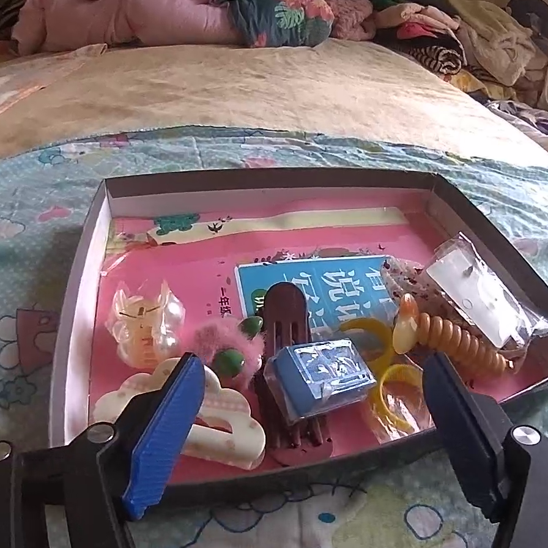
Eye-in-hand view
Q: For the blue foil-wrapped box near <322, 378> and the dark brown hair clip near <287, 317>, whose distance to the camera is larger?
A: the dark brown hair clip
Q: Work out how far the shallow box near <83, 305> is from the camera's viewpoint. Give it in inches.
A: 7.4 in
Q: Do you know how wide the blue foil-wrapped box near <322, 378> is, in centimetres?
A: 3.3 cm
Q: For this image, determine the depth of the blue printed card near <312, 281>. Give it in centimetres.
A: 25.3 cm
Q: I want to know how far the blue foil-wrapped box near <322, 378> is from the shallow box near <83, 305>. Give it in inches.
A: 5.5 in
